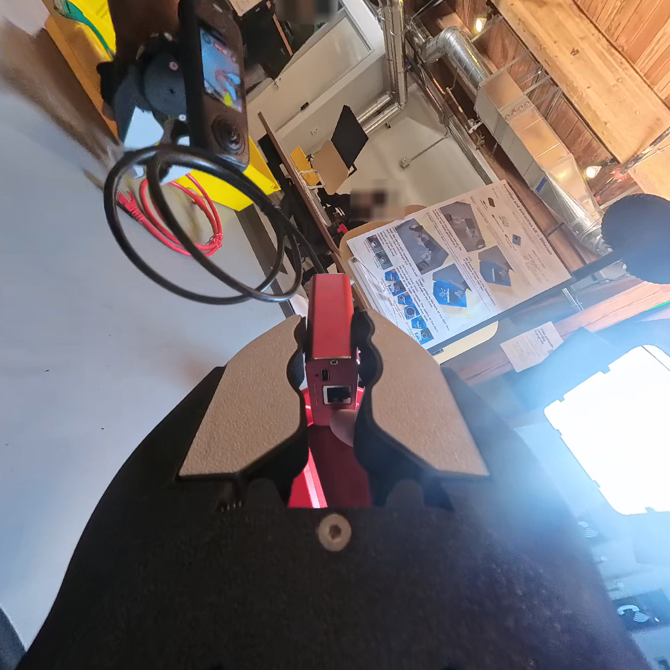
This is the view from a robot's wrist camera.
The segment joining the grey table at pixel (54, 326) and the spot at pixel (431, 128) has a length of 231.3 inches.
The range from the camera to the grey table at pixel (54, 326) is 7.4 inches.
Measured from the camera, the spot at pixel (431, 128) is 182.6 inches away.
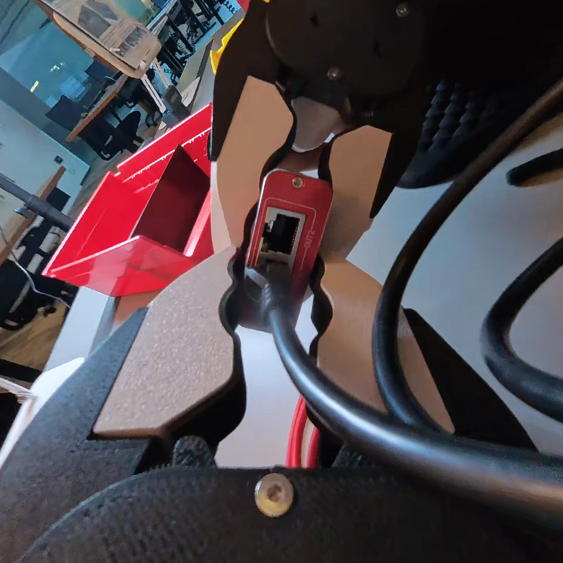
The segment joining the spot at pixel (141, 448) and the spot at pixel (149, 121) has a length of 220.3 inches.
The range from the camera to the spot at pixel (11, 233) is 68.3 inches.
Measured from the camera, the spot at pixel (495, 272) is 8.0 inches away.
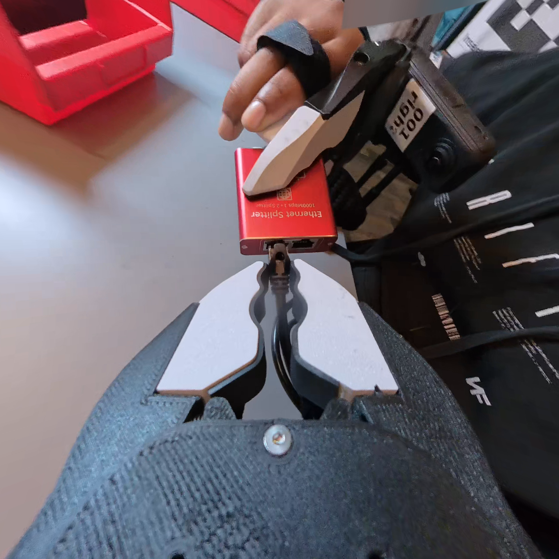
The segment joining the red plastic bin at pixel (72, 57) and the grey table at pixel (105, 242) has a length of 6.4 inches.
The range from the camera to the small red metal box at pixel (285, 208) is 5.3 inches.
Measured from the camera, the spot at pixel (444, 63) is 12.7 inches away.
